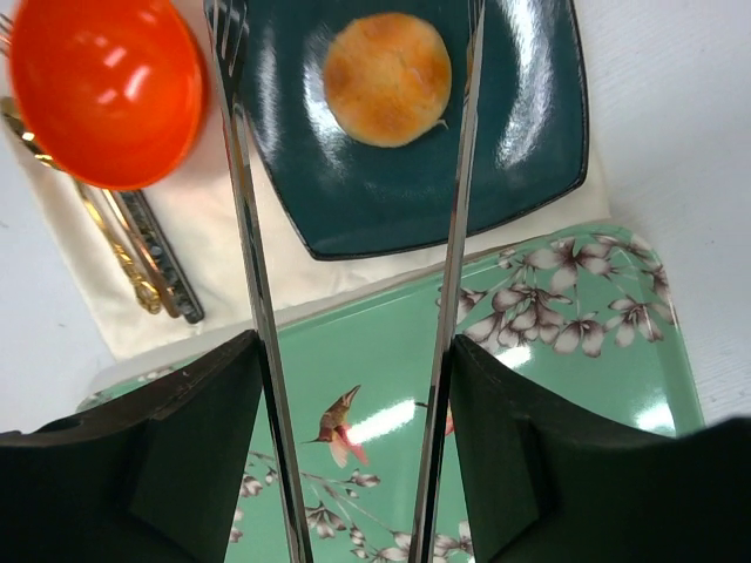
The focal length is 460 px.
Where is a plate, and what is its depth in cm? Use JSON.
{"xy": [572, 305], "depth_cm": 29.3}
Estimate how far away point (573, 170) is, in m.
0.249
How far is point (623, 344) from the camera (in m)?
0.295
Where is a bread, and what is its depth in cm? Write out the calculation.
Position in the image: (387, 67)
Edges: (324, 80), (451, 80)
Size in the image = 451 - 324 = 127 px
Physical size: about 6.5 cm
Depth = focal length * physical size / size in the image = 460 * 6.5 / 127 = 23.5 cm
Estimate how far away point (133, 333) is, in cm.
33.8
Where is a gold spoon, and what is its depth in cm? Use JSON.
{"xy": [147, 296], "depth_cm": 33.1}
